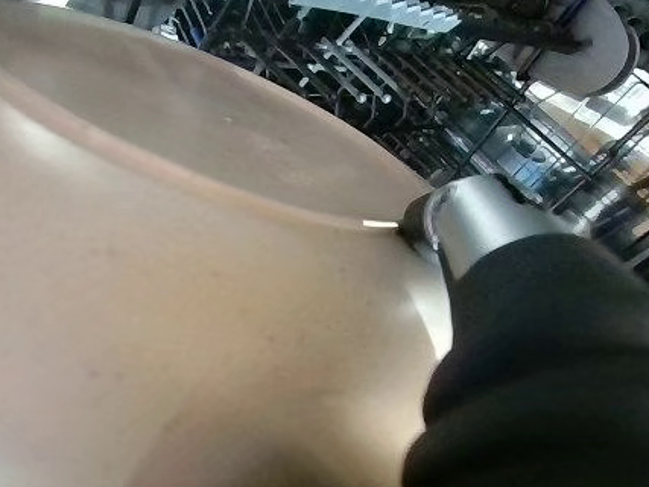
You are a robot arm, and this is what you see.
> Which sits closer to the camera, the surface at (344, 192) or the surface at (400, 347), in this frame?
the surface at (400, 347)
> how far apart the surface at (56, 425) and the beige plate at (105, 273)
2.6 centimeters
> Taking 20 centimeters as the threshold, is the beige plate at (105, 273) beyond it from the camera? Write 1 for yes and 0 for no.
0
> The surface at (224, 481): less than 3.3 centimeters from camera? Write 1 for yes and 0 for no.
0
> Camera distance of the surface at (101, 245)?
8.5 centimeters
> How far into the scene is the surface at (56, 425), counting from the camera?
7.0 centimeters
